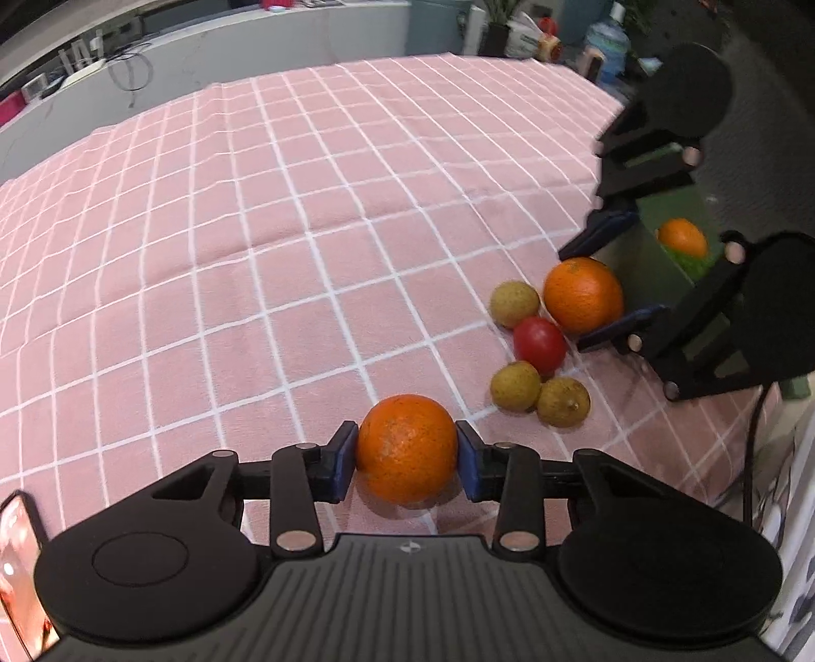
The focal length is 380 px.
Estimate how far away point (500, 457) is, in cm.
11.2
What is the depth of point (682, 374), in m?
0.12
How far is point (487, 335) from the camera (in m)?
0.21
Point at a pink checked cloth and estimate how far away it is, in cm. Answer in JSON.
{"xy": [244, 263], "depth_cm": 21.5}
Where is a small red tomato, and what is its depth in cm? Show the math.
Location: (539, 341)
Edge pixels: (514, 328), (564, 359)
Size in the image = sqrt((564 - 514)**2 + (359 - 328)**2) = 59 px
Physical size ~ 3.0 cm
Distance from the camera = focal length * physical size / size in the image = 380 * 3.0 / 59 = 19.3 cm
